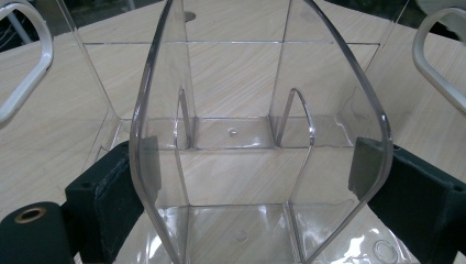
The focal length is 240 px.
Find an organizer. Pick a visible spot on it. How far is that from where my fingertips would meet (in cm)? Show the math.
Where the fingertips would meet: at (253, 148), depth ≈ 11.4 cm
Organizer: at (247, 131), depth ≈ 24.0 cm
Forward = object depth - fingertip depth = 24.0 - 11.4 = 12.6 cm
Right of the fingertips ≈ 0.5 cm
Down from the fingertips ≈ -0.8 cm
Total distance = √(forward² + right² + down²) = √(12.6² + 0.5² + (-0.8)²) = 12.6 cm
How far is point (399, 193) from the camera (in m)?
0.071
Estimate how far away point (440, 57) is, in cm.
33.7
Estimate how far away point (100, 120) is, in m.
0.248
